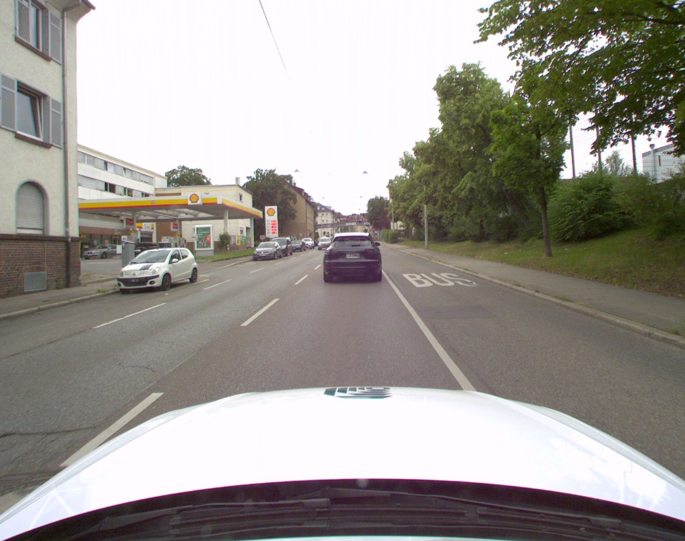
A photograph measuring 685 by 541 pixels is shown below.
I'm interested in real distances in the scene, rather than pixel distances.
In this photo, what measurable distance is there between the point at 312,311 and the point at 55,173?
1199 cm

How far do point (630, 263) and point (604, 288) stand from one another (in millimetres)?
3040

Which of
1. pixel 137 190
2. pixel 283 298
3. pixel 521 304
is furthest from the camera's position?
pixel 137 190

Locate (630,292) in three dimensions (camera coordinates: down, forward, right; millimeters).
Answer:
(454, 8547, 6157)

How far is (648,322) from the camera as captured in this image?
6066mm

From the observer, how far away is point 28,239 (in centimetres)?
1316

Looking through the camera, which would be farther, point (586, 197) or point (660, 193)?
point (586, 197)

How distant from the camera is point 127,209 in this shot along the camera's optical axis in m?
39.5

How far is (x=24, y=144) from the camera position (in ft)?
42.5

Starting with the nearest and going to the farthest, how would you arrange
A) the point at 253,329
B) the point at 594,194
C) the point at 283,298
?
1. the point at 253,329
2. the point at 283,298
3. the point at 594,194

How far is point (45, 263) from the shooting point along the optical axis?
45.6 ft

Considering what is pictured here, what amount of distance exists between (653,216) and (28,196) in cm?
1987

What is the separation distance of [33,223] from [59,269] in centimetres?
182

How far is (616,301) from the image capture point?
7771 mm

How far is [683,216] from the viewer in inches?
493

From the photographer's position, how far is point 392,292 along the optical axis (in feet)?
35.9

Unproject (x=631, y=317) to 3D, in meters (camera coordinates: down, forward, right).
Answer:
(0.73, 6.51, 4.69)

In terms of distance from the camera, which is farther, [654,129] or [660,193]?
[660,193]

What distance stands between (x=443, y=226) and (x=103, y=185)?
4226 centimetres

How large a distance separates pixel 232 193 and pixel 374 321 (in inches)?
2313

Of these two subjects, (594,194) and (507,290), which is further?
(594,194)

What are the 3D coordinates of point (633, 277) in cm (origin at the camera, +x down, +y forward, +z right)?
(15, 983, 719)

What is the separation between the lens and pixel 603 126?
9836 mm
